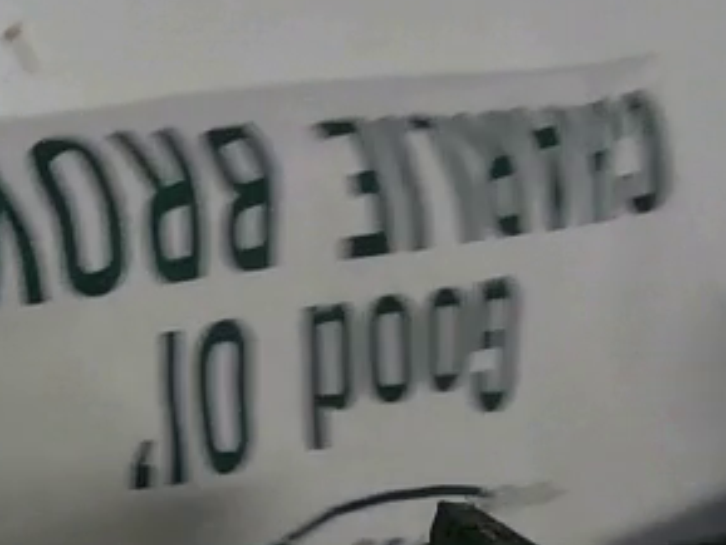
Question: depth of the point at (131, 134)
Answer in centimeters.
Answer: 18.1cm

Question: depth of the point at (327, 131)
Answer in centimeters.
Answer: 20.4cm

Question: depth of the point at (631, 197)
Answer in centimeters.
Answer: 26.2cm

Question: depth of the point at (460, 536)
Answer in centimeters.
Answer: 13.3cm

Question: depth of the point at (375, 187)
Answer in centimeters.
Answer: 21.0cm

